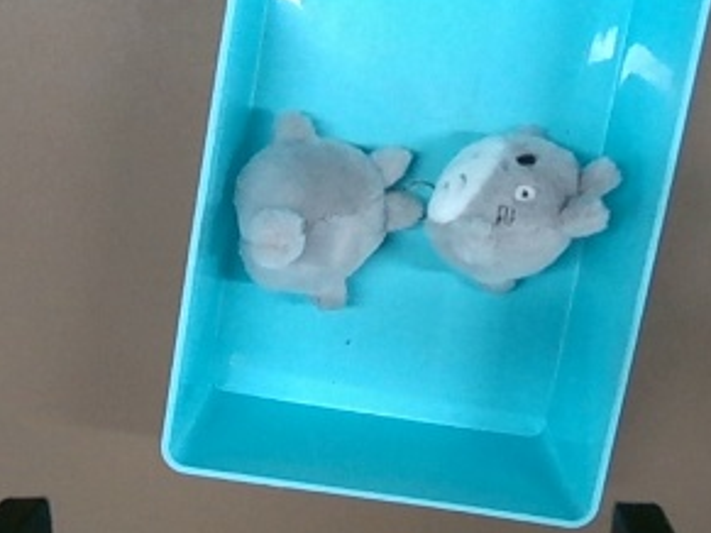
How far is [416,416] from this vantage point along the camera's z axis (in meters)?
0.621

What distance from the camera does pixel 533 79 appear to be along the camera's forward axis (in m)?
0.577

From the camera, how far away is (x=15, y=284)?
59.8 cm

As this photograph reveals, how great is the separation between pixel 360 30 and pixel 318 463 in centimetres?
25.6

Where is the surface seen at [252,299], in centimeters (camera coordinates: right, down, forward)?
(-6.4, 2.0, 60.4)

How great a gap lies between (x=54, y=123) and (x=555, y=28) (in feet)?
1.023

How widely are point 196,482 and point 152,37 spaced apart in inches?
11.20

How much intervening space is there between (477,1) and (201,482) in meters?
0.353

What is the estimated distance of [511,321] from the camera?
61.0 centimetres

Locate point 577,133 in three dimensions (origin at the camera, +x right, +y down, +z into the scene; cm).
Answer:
(13.9, -8.4, 58.5)

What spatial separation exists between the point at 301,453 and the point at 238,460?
0.040 meters

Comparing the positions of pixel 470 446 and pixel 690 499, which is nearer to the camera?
pixel 470 446

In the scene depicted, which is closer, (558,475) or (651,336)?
(558,475)

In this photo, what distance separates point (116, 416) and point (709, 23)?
449 mm

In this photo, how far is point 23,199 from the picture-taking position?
1.926ft

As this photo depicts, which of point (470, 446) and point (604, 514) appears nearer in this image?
point (470, 446)

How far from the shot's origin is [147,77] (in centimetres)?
57.3

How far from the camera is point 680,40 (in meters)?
0.498

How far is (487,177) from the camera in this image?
1.725 feet

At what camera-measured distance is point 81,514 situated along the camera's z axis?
2.071ft

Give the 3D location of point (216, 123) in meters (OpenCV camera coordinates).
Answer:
(-0.071, -0.074, 0.485)
